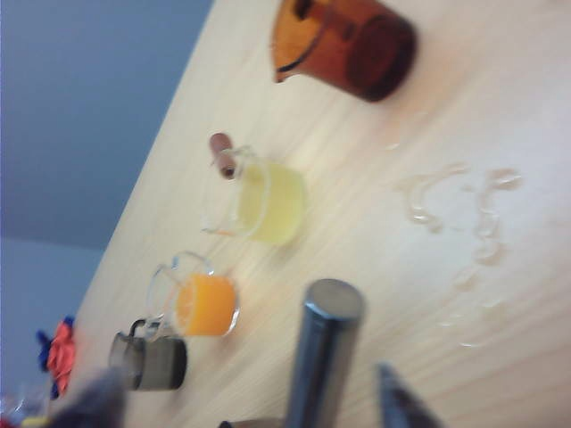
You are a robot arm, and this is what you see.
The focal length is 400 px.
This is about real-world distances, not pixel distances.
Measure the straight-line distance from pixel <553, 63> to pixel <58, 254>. around 261.6 centimetres
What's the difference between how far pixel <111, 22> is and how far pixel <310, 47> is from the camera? around 131.9 centimetres
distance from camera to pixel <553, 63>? around 15.7 centimetres
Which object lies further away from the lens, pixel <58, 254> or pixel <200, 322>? pixel <58, 254>
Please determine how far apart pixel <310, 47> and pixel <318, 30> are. around 0.8 centimetres
